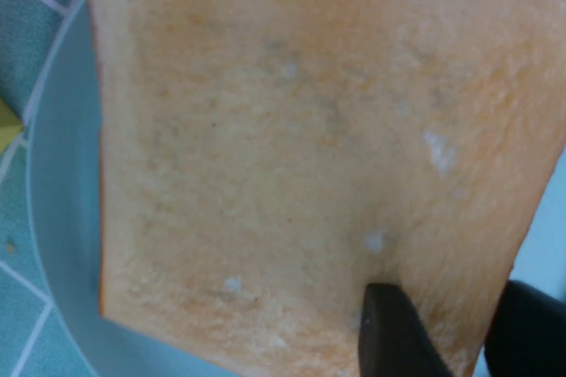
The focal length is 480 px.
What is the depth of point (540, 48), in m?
0.09
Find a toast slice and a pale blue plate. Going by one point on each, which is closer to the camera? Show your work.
Toast slice: pixel (286, 160), depth ≈ 10.8 cm
Pale blue plate: pixel (61, 187), depth ≈ 16.4 cm
Depths: 10.8 < 16.4
Closer to the camera: toast slice
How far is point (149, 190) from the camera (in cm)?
11.5
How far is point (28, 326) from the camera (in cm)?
19.3
